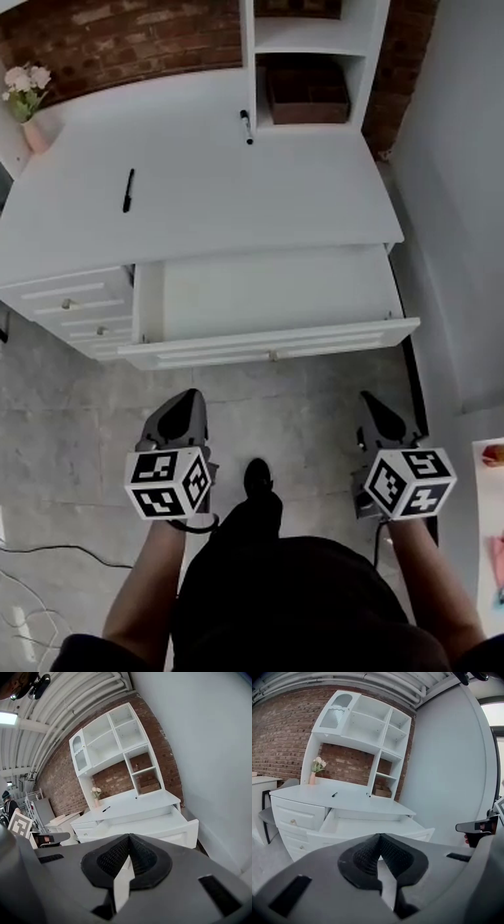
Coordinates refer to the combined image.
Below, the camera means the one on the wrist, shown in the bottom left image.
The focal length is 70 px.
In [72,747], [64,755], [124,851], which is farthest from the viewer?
[64,755]

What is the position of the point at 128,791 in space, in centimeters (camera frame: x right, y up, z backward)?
(3.8, 9.3, -103.2)

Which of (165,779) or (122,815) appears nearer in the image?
(122,815)

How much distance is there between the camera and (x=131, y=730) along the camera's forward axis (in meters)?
0.758

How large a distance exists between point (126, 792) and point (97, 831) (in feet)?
2.199

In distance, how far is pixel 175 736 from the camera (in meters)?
0.567

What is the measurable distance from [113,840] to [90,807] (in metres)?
1.056

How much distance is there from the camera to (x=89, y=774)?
3.304 feet

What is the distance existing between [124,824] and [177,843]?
0.416 meters

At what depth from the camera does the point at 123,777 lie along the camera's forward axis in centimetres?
108.3

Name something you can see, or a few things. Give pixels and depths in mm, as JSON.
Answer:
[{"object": "drawer", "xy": [163, 825], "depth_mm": 402}]

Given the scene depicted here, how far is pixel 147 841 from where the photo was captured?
7.9 centimetres

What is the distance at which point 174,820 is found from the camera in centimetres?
39.1

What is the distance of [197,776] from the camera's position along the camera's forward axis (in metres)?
0.494

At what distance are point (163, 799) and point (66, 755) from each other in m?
2.036

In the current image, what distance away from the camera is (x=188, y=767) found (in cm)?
58.9

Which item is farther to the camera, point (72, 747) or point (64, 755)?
point (64, 755)

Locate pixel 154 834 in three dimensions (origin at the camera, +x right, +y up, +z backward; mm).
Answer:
(102, -130, -239)
